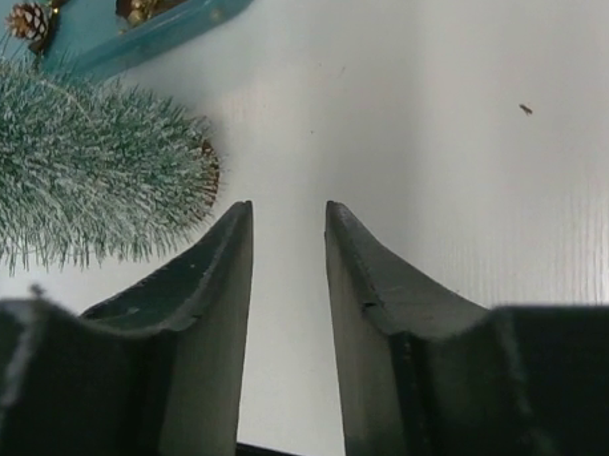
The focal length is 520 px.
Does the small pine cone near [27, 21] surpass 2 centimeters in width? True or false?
true
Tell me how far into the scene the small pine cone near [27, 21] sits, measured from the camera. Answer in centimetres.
54.8 centimeters
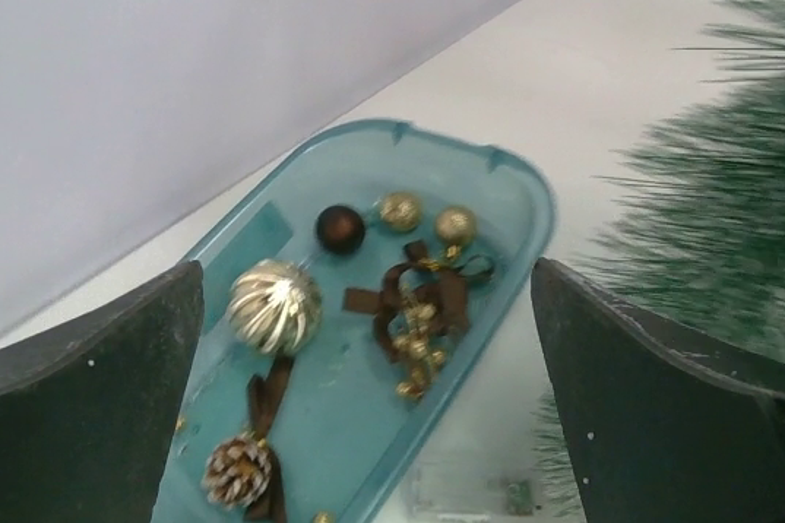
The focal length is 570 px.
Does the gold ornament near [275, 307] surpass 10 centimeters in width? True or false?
false
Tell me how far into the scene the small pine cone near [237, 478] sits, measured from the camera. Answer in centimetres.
38.1 centimeters
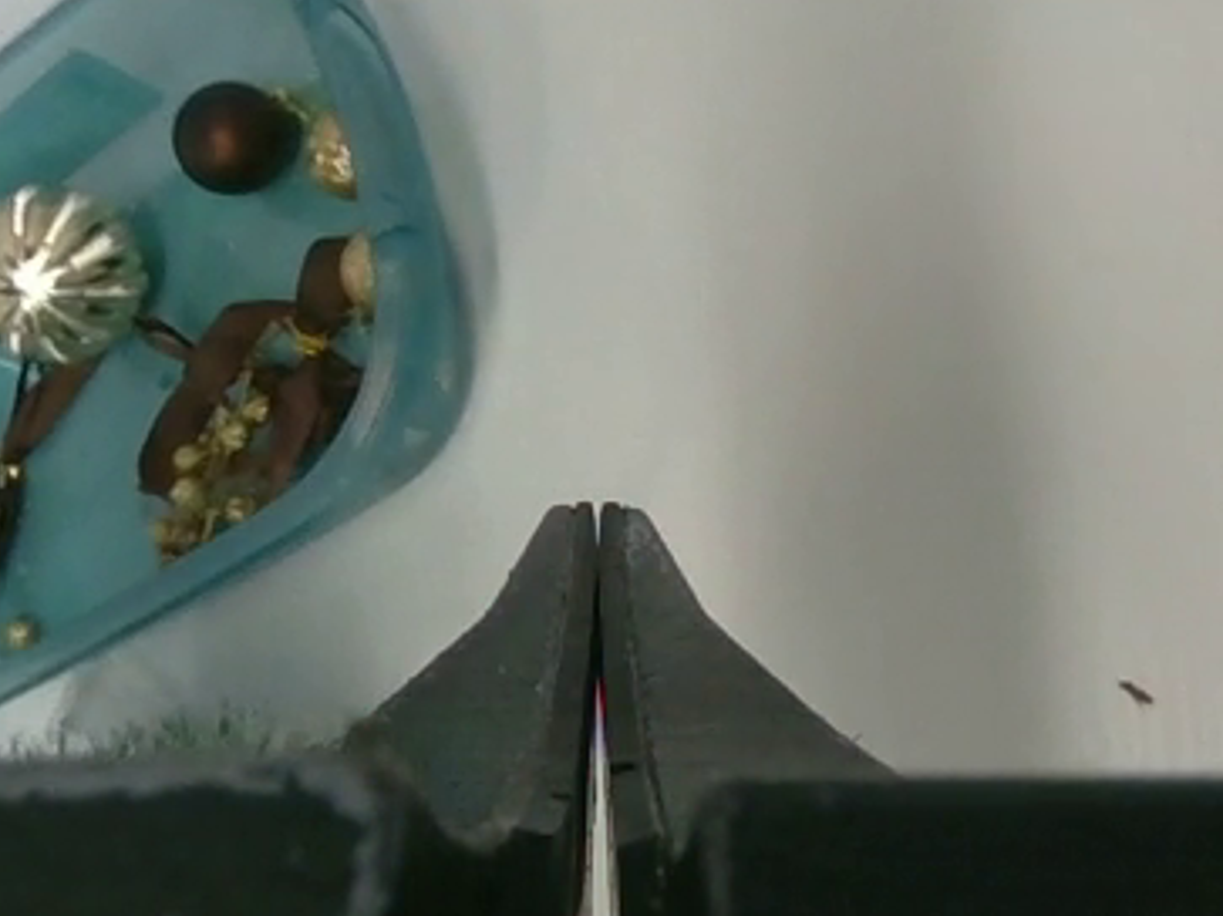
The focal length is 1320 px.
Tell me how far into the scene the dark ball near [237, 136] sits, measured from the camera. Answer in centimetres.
53.0 centimeters
